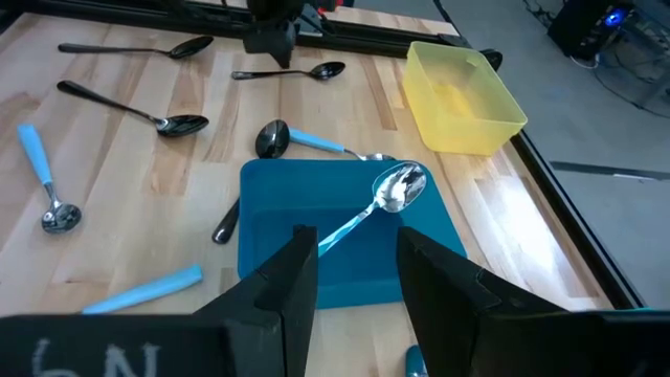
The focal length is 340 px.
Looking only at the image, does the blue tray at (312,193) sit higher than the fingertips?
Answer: Yes.
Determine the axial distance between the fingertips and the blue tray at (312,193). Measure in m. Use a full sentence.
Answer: Looking down the gripper's axis, the fingertips are behind the blue tray by 0.230 meters.
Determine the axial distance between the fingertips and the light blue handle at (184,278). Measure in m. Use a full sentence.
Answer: Looking down the gripper's axis, the fingertips are behind the light blue handle at (184,278) by 0.145 meters.
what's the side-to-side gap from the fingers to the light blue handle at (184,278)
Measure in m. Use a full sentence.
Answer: The off-center distance of the light blue handle at (184,278) from the gripper centerline is 0.135 meters to the left.
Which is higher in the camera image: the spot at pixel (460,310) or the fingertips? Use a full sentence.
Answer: In the camera image, the fingertips appear higher than the spot at pixel (460,310).
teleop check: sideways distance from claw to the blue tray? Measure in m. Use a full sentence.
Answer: The TCP must translate sideways to align with the blue tray, by 0.032 meters to the left.
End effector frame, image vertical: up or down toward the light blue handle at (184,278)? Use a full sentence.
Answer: In the wrist camera image, pointing straight at the light blue handle at (184,278) requires the gripper to move down.
